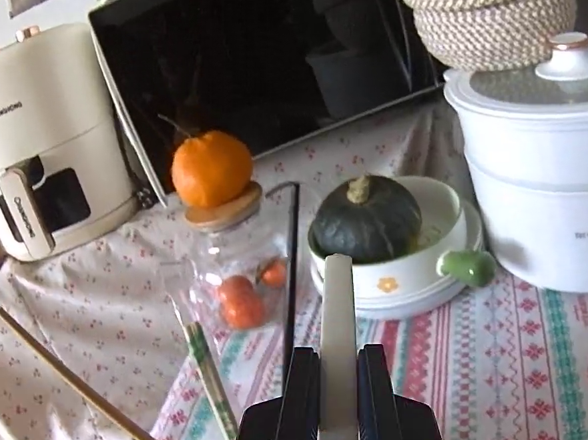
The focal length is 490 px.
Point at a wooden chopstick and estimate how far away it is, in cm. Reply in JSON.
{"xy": [143, 435], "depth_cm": 23.3}
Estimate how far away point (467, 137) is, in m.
0.41
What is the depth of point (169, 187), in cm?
57.2
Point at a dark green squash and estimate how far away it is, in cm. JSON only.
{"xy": [370, 219], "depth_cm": 44.0}
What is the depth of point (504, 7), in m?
0.37
